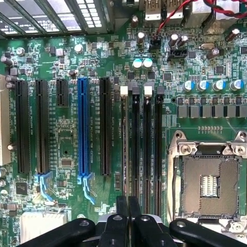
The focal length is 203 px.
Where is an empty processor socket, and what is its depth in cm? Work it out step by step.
Pixel: (210, 180)
Opposite edges: (209, 216), (211, 156)
Span in the image = sqrt((211 - 209)^2 + (216 - 156)^2) = 60 px
True span: about 5.7 cm
Distance from the camera = focal length * true span / span in the image = 203 * 5.7 / 60 = 19.3 cm
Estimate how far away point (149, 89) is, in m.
0.170
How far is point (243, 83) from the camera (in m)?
0.173
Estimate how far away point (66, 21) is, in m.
0.170
